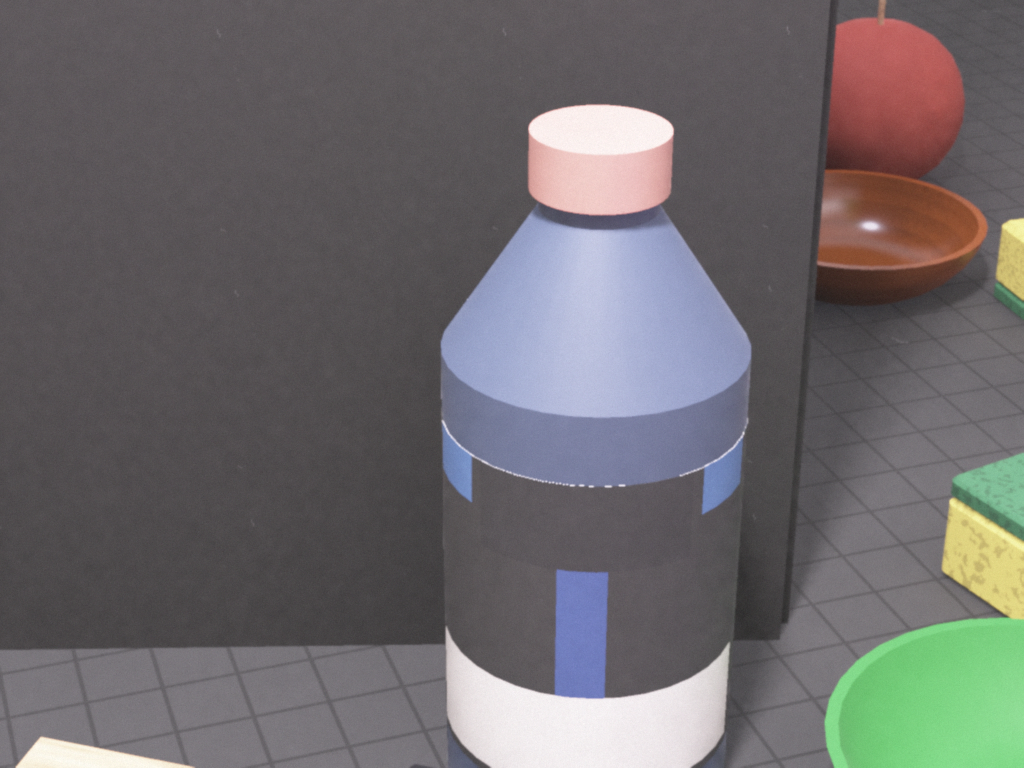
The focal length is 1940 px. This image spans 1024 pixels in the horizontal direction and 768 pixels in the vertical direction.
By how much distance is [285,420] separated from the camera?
0.489 m

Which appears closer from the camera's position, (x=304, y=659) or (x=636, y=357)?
(x=636, y=357)

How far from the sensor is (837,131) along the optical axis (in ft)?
2.566

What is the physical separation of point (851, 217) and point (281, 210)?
1.157 ft

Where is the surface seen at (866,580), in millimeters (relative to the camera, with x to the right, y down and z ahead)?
(101, 56, 550)

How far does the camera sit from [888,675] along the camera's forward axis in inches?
18.66

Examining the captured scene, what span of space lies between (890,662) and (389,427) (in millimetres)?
137

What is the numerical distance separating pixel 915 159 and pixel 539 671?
422 millimetres

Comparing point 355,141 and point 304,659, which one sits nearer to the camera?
point 355,141

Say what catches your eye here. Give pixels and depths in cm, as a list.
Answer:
- bottle (592, 472): 40.2 cm

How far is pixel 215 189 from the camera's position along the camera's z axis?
460mm

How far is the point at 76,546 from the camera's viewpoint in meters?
0.504

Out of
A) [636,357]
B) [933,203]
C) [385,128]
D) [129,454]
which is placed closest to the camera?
[636,357]

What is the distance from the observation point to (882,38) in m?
0.783

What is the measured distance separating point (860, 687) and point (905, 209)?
0.328m

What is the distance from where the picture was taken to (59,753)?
0.412m

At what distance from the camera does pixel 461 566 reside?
432 millimetres

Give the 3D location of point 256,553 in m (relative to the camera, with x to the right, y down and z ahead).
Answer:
(-0.067, 0.044, 0.507)
